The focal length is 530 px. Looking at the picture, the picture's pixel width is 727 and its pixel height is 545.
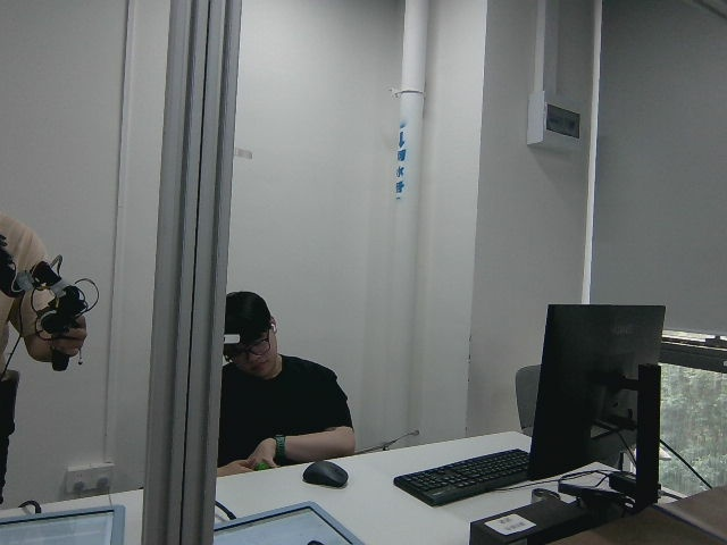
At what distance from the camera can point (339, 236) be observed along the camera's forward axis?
274.2cm

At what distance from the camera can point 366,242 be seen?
282.1 centimetres

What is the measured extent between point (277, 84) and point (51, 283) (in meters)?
1.81

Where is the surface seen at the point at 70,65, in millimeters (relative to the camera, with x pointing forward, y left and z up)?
(2071, 1154, 827)

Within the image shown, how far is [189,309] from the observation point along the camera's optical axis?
0.49 meters

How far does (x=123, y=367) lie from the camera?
2.22 meters

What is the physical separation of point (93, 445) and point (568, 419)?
1.97 m

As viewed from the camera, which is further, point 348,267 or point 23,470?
point 348,267

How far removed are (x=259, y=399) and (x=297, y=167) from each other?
1.37 m

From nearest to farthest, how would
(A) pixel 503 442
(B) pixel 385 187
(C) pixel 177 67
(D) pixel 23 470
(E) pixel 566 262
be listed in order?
1. (C) pixel 177 67
2. (A) pixel 503 442
3. (D) pixel 23 470
4. (E) pixel 566 262
5. (B) pixel 385 187

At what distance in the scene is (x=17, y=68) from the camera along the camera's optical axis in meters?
1.99

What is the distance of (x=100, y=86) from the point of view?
6.962 ft

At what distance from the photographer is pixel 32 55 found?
6.582 feet

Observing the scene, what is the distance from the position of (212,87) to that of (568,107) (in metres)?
2.37

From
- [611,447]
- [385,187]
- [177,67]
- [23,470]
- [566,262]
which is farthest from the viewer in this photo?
[385,187]

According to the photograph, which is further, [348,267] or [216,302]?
[348,267]

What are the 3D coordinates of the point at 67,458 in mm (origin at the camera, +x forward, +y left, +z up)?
(2137, 1204, -747)

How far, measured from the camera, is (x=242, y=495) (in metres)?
1.12

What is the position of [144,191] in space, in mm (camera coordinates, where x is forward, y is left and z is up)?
(2211, 917, 350)

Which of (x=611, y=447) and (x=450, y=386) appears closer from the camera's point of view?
(x=611, y=447)

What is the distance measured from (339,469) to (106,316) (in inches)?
55.74

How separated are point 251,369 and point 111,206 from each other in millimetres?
1078

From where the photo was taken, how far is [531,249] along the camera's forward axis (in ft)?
8.15
